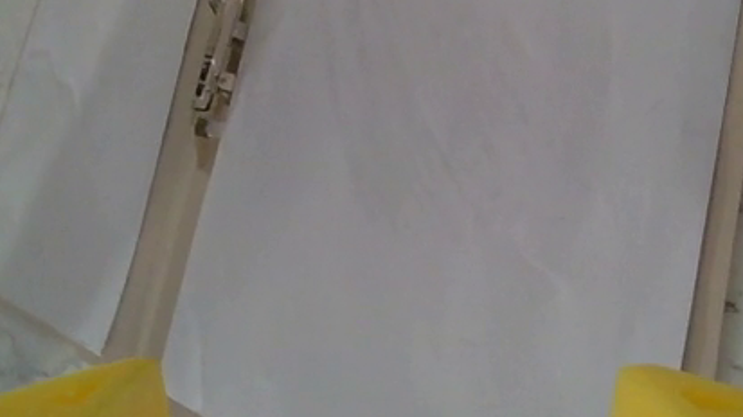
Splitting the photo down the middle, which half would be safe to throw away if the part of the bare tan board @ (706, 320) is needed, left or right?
Left.
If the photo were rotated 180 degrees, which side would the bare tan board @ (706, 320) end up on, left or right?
Left.
